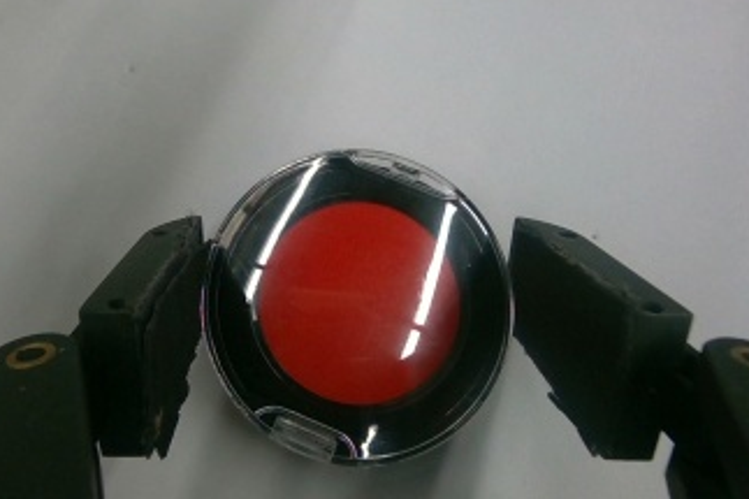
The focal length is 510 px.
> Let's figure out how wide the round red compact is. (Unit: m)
Approximately 0.053 metres.
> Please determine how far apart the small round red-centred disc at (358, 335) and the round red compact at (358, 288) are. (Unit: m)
Approximately 0.008 metres.
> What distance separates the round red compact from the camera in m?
Approximately 0.088 metres.
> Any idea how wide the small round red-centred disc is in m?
Approximately 0.035 metres.
